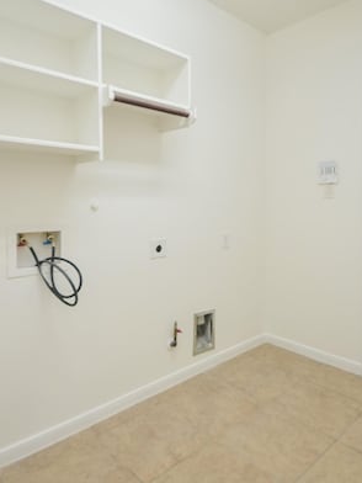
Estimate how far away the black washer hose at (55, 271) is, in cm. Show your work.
Endpoints: (28, 246), (78, 303)
Real size ≈ 40.6 cm
Apparent size = sqrt((78 - 28)^2 + (303 - 246)^2) = 76 px
Focal length ≈ 340 px
Distance = focal length * real size / apparent size = 340 * 40.6 / 76 = 181.6 cm
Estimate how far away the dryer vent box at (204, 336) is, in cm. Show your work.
Endpoints: (204, 311), (204, 353)
Real size ≈ 32.9 cm
Apparent size = 353 - 311 = 42 px
Distance = focal length * real size / apparent size = 340 * 32.9 / 42 = 266.3 cm
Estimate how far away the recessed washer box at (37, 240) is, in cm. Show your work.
Endpoints: (7, 253), (63, 253)
Real size ≈ 29.2 cm
Apparent size = 63 - 7 = 56 px
Distance = focal length * real size / apparent size = 340 * 29.2 / 56 = 177.3 cm
